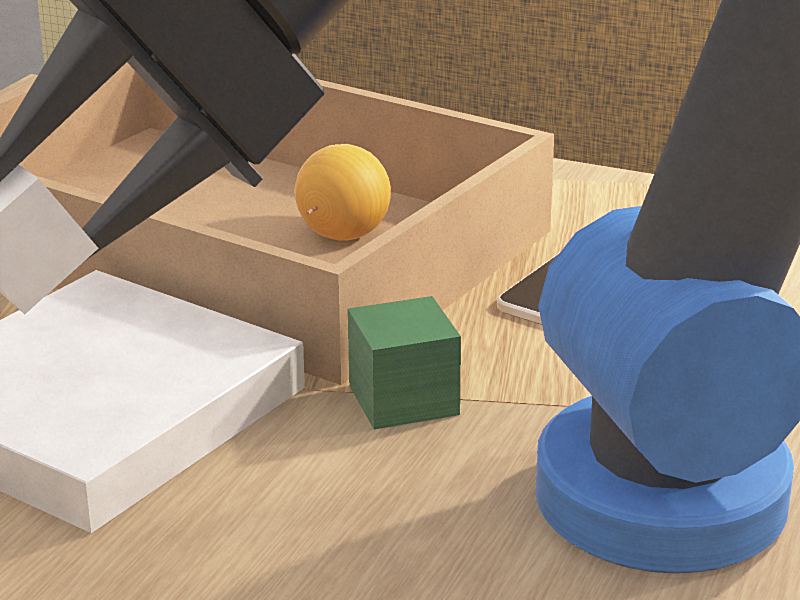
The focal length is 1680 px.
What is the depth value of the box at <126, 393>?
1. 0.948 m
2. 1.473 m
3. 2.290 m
1
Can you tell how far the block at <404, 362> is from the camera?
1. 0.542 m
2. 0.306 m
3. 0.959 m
3
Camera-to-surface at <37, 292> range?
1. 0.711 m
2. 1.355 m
1
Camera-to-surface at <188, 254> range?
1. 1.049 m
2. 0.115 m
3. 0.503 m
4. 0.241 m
1
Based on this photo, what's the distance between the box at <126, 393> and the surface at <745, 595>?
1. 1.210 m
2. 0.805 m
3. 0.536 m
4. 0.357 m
4
